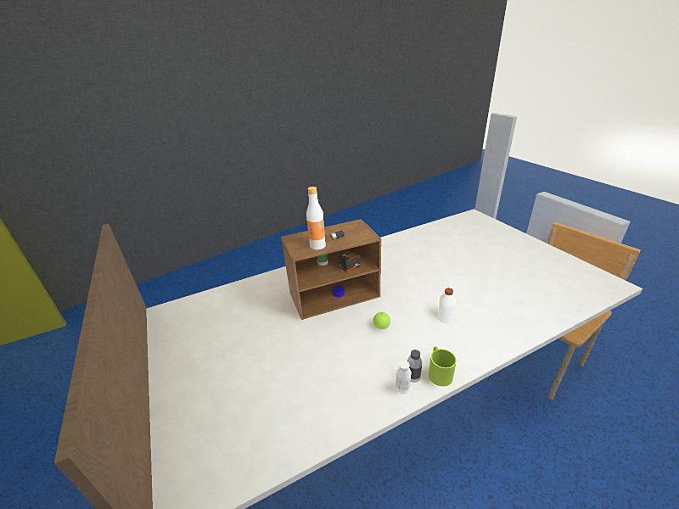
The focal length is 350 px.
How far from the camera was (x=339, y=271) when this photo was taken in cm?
141.5

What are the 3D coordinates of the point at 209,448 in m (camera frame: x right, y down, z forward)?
(-0.365, 0.543, 0.968)

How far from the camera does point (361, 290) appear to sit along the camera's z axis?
5.000ft

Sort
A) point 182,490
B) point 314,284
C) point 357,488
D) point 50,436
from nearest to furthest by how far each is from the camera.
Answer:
point 182,490 < point 314,284 < point 357,488 < point 50,436

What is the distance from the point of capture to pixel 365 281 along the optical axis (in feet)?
5.186

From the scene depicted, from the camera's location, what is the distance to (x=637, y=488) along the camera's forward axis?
5.217 feet

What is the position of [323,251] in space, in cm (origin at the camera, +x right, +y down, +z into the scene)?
(-5.8, -1.1, 128.1)

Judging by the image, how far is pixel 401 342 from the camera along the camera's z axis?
1266 millimetres

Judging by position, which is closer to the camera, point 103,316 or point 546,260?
point 103,316

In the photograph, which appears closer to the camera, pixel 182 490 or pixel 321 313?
pixel 182 490

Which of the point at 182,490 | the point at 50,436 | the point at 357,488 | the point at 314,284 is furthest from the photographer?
the point at 50,436

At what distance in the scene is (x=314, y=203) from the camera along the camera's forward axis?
121.1 cm

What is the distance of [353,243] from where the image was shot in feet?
4.341

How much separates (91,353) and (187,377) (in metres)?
0.460

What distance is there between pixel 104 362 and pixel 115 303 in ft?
0.946

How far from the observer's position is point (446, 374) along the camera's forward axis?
106.9 centimetres

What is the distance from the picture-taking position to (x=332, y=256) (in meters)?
1.511

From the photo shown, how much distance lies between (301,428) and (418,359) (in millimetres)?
402

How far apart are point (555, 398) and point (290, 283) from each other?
1704 millimetres

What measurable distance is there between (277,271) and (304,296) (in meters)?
0.266

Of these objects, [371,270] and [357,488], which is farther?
[357,488]

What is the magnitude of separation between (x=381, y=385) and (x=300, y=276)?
52.7 centimetres

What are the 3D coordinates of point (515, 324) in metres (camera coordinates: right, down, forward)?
(0.669, 0.266, 1.313)
